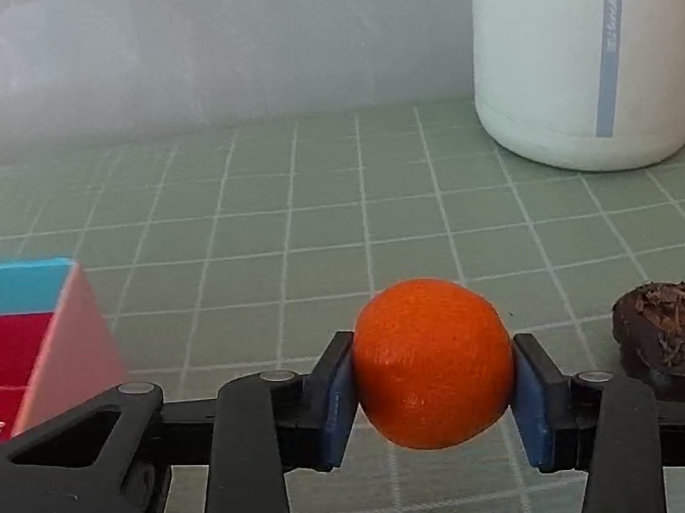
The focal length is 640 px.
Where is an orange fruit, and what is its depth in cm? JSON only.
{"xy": [433, 347], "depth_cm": 12.8}
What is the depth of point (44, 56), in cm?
37.4
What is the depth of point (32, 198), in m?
0.328
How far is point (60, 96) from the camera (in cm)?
38.9
